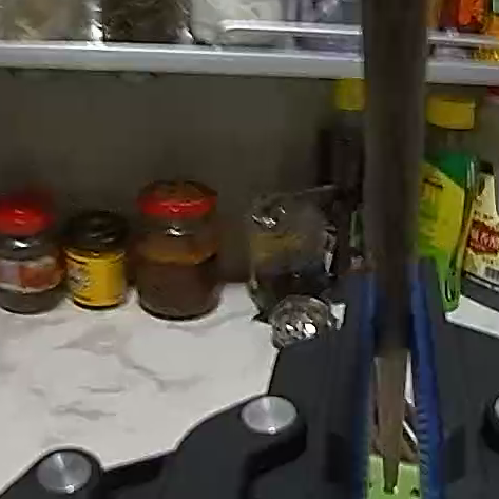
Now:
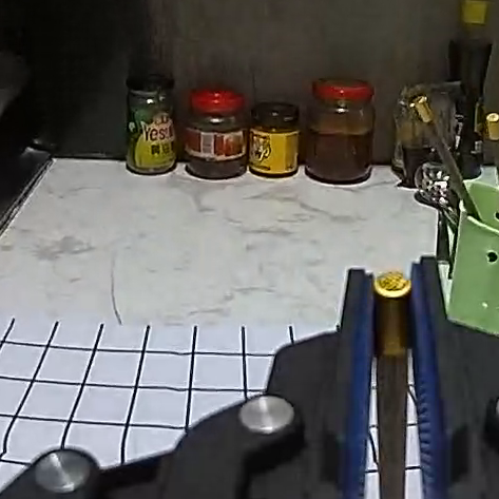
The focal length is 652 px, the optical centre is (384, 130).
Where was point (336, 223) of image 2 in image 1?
[164, 392]
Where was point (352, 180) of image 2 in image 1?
[195, 314]
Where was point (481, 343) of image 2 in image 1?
on the gripper
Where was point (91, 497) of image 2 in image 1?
on the gripper
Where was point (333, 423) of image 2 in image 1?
on the gripper
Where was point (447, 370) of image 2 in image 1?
on the gripper
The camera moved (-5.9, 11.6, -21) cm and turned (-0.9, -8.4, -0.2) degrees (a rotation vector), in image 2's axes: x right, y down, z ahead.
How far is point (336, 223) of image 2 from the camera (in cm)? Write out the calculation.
Same point in image 1: (164, 392)
Lens distortion: too large to triangulate
Estimated depth ≈ 75.6 cm
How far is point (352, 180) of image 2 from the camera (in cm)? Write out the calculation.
Same point in image 1: (195, 314)
Lens distortion: too large to triangulate
Estimated depth ≈ 88.8 cm
